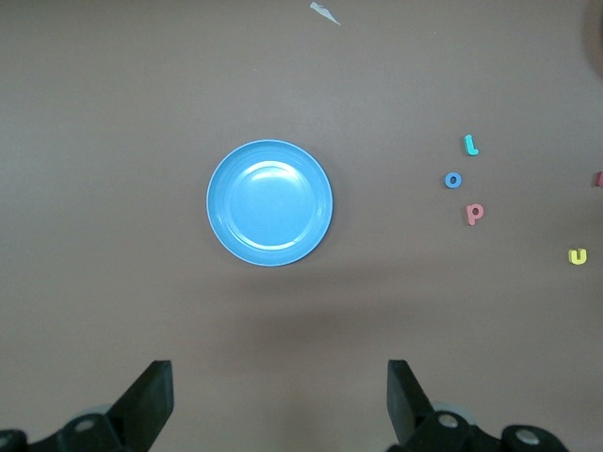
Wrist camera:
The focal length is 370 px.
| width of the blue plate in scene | 0.199 meters |
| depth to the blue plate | 0.586 meters |
